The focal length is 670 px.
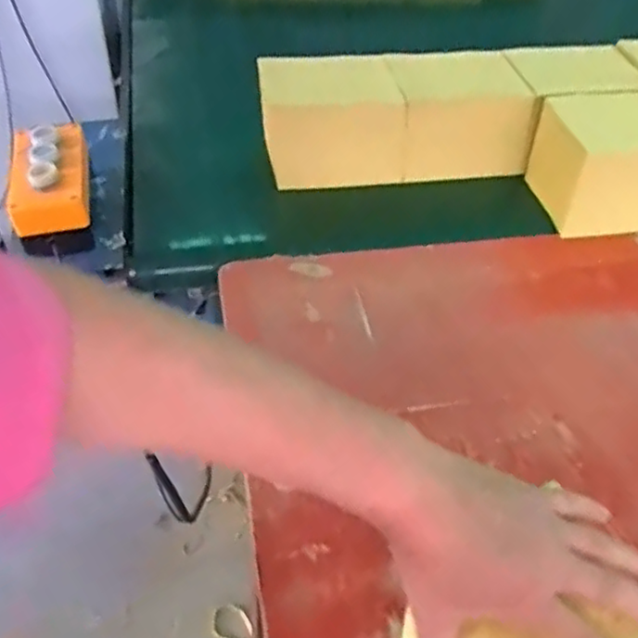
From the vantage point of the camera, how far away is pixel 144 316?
0.301m

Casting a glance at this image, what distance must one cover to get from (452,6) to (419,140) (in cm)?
104.0

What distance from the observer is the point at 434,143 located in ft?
2.729

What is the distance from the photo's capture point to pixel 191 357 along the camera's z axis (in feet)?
1.019

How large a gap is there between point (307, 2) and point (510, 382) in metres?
1.279

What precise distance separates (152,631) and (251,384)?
1095 millimetres

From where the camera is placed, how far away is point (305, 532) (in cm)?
52.2

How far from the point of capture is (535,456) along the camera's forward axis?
1.914ft

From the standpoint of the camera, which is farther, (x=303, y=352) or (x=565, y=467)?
(x=303, y=352)

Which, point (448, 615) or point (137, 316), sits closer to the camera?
point (137, 316)

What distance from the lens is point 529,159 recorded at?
856mm

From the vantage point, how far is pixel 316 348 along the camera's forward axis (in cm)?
64.6

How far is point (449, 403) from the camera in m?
0.609

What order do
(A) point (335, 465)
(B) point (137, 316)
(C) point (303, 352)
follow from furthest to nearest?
(C) point (303, 352) > (A) point (335, 465) > (B) point (137, 316)

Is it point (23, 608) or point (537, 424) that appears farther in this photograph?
point (23, 608)

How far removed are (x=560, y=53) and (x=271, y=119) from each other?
0.391 m

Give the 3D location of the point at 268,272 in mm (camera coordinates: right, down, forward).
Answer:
(-54, -50, 714)

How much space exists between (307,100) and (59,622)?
963 millimetres

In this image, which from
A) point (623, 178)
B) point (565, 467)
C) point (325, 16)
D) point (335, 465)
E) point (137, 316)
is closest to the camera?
point (137, 316)

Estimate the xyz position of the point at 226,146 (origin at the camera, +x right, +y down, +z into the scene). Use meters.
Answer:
(-0.121, -0.228, 0.883)

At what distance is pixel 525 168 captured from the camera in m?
0.875

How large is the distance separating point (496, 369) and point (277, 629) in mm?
310

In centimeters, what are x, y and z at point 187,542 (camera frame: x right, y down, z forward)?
(-26.9, 45.9, 137.5)
